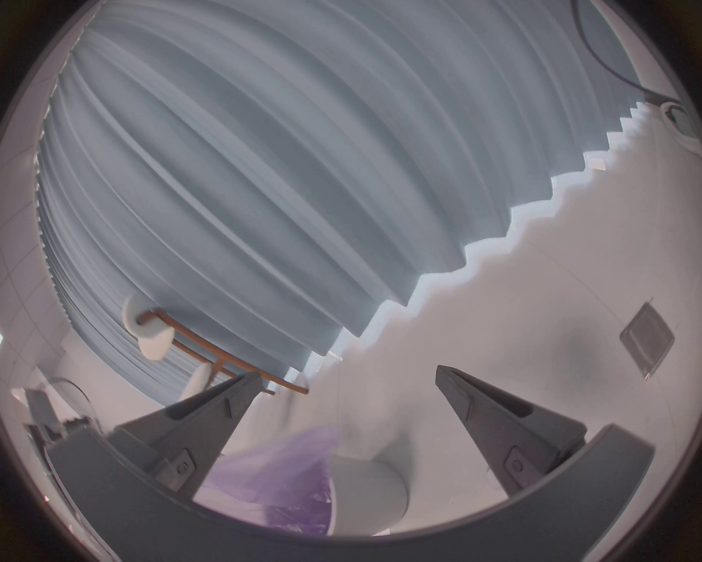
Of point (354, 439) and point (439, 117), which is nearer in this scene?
point (439, 117)

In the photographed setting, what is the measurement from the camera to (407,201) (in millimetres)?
429

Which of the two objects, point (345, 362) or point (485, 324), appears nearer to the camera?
point (485, 324)

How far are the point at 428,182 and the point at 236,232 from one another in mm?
528

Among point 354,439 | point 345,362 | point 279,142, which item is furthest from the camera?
point 345,362

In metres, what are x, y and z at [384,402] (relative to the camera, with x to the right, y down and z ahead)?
(0.096, 0.339, 0.474)

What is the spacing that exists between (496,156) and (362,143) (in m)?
0.391

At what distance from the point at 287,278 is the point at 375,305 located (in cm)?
33.9

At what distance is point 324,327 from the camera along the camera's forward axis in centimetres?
75.5

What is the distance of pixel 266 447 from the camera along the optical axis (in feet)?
2.169

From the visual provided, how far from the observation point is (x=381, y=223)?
1.759ft

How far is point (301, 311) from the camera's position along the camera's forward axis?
27.79 inches

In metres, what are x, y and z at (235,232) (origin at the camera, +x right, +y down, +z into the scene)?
(-0.312, -0.133, 0.459)

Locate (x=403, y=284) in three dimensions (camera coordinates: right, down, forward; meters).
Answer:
(0.169, 0.008, 0.600)

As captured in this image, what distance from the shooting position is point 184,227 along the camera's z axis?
484 millimetres

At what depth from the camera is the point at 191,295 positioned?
59.5 cm

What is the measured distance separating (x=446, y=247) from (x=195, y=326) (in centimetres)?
103.7

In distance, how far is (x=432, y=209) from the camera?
432 mm

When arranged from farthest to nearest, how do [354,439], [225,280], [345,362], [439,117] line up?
[345,362], [225,280], [354,439], [439,117]

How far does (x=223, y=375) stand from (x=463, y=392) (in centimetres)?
130.2

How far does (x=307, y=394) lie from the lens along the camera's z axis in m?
0.738

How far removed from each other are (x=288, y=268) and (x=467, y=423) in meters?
0.543

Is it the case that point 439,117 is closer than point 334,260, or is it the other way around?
point 439,117
